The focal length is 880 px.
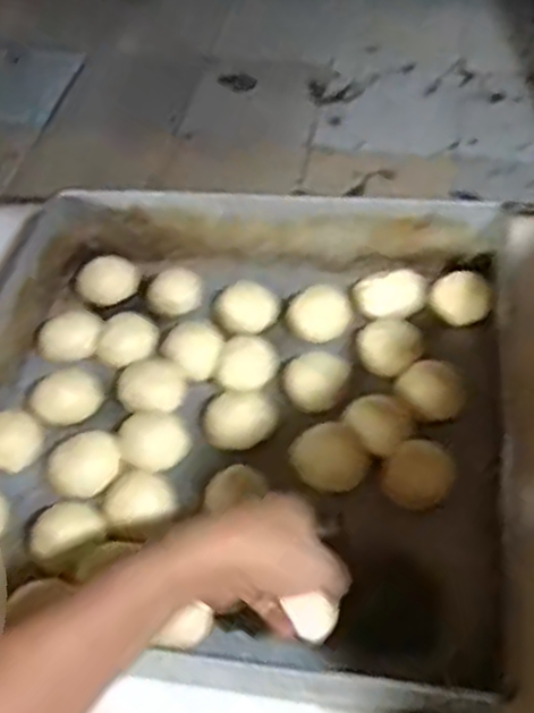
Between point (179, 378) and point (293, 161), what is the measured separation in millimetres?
1709

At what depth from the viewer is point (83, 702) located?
42.8 centimetres

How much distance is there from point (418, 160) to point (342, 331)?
1.573 meters

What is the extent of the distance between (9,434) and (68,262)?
0.611 ft

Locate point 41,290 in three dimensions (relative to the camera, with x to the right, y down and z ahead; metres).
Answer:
(-0.200, -0.058, 0.771)

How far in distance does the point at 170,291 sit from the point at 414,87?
1.806 metres

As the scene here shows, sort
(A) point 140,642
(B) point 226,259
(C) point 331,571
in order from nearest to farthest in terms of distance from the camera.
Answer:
(A) point 140,642 → (C) point 331,571 → (B) point 226,259

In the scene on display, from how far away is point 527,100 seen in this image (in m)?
2.459

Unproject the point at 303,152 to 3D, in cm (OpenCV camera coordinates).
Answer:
(9.8, -55.5, 236.3)

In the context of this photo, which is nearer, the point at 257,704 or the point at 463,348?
the point at 257,704

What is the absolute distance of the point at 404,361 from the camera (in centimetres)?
71.2

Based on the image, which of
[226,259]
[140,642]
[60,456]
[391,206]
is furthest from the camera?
[226,259]

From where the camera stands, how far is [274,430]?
2.261 feet

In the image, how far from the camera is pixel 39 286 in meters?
0.768

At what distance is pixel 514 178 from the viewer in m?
2.059

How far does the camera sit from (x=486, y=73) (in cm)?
253.6

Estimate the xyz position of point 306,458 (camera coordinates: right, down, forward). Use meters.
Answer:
(0.030, 0.076, 0.661)

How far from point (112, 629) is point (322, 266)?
446 millimetres

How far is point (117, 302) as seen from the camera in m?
0.814

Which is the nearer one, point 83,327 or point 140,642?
point 140,642

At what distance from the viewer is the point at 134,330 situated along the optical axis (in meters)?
0.746

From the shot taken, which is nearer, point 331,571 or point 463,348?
point 331,571

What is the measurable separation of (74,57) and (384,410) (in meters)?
2.207
